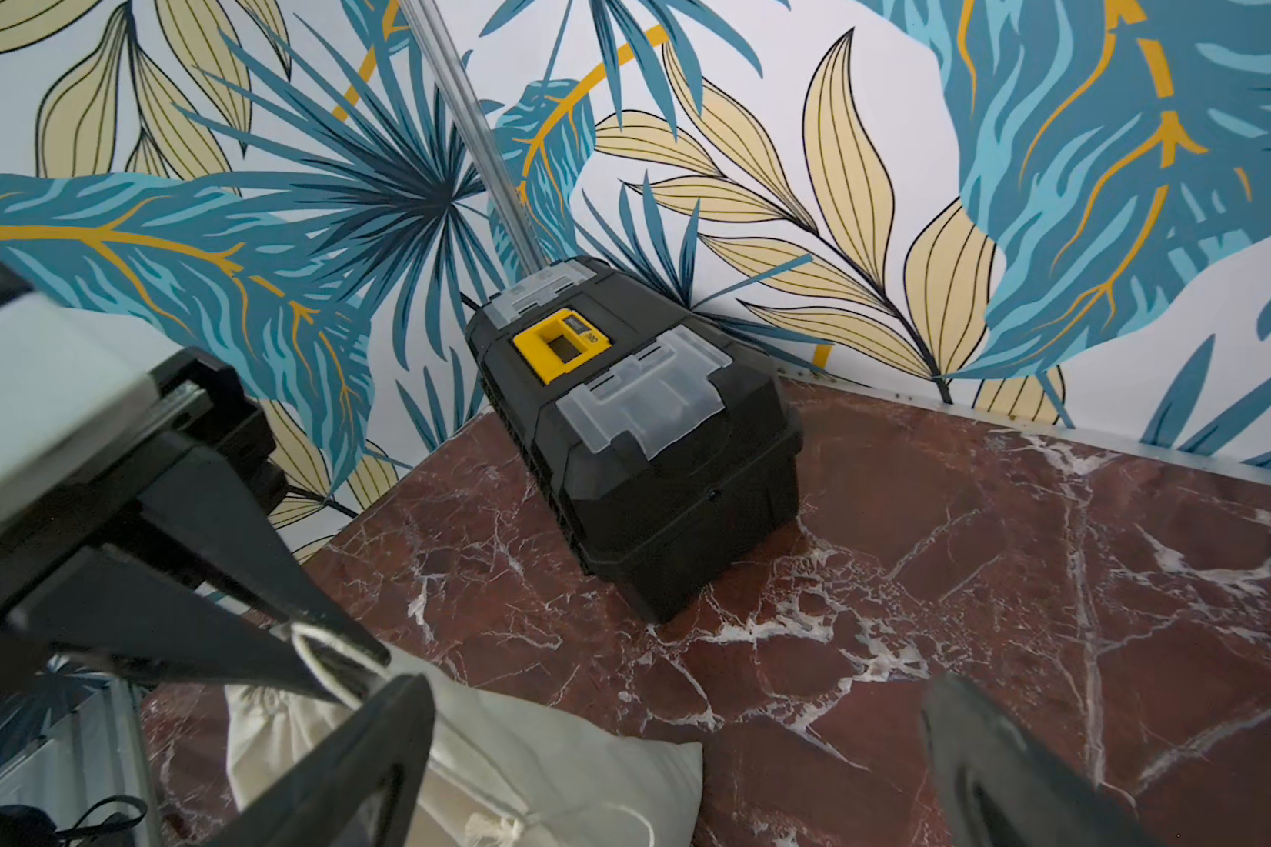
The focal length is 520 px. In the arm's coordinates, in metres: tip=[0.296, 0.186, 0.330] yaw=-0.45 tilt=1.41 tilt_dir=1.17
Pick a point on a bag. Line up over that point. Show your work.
Bag: pixel (505, 821)
Going straight down, the gripper lands: below the image
Error right in the image ≈ -0.094 m
Error up in the image ≈ 0.022 m
Image right, in the arm's axes = (cos(yaw), sin(yaw)) = (cos(-0.45), sin(-0.45)) = (0.900, -0.435)
Image up, in the arm's axes = (-sin(yaw), cos(yaw)) = (0.435, 0.900)
Move = error right × image right + error up × image up = -0.094 × (0.900, -0.435) + 0.022 × (0.435, 0.900) = (-0.075, 0.061) m
Goal = tip + move = (0.296, 0.186) + (-0.075, 0.061) = (0.221, 0.247) m
Length of the move = √((-0.075)² + 0.061²) = 0.097 m
Lined up before moving (within 0.02 m)? 0.097 ≥ 0.02, so no
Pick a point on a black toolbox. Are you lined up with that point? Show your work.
Black toolbox: pixel (648, 418)
Going straight down, the gripper lands: below the image
Error right in the image ≈ -0.056 m
Error up in the image ≈ 0.257 m
Image right, in the arm's axes = (cos(yaw), sin(yaw)) = (cos(-0.45), sin(-0.45)) = (0.900, -0.435)
Image up, in the arm's axes = (-sin(yaw), cos(yaw)) = (0.435, 0.900)
Move = error right × image right + error up × image up = -0.056 × (0.900, -0.435) + 0.257 × (0.435, 0.900) = (0.061, 0.256) m
Goal = tip + move = (0.296, 0.186) + (0.061, 0.256) = (0.357, 0.442) m
Length of the move = √(0.061² + 0.256²) = 0.263 m
Lined up (within 0.02 m)? 0.263 ≥ 0.02, so no
